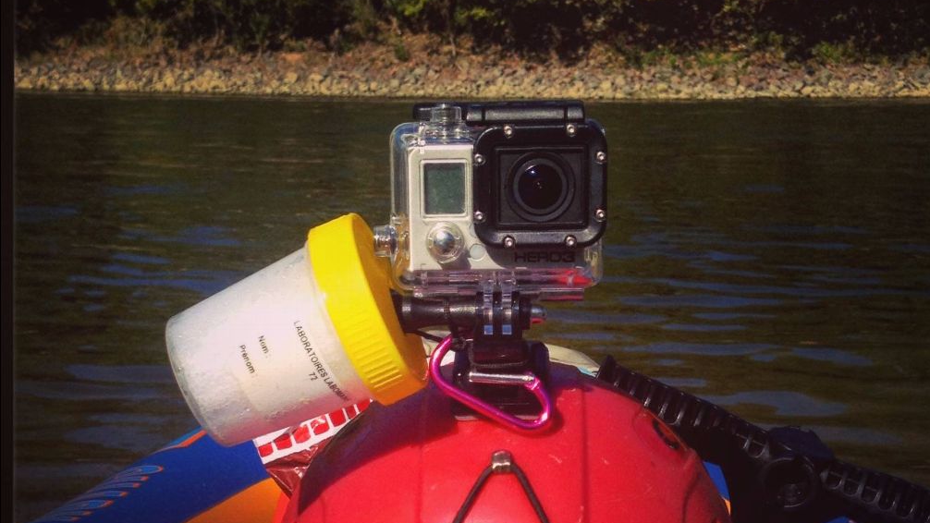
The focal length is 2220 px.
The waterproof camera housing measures 6.8cm across.
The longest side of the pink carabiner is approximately 4.8cm.
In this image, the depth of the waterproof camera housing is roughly 79.3cm.
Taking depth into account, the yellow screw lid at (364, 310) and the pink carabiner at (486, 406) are 6.2cm apart.
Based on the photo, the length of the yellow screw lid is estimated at 6.7cm.
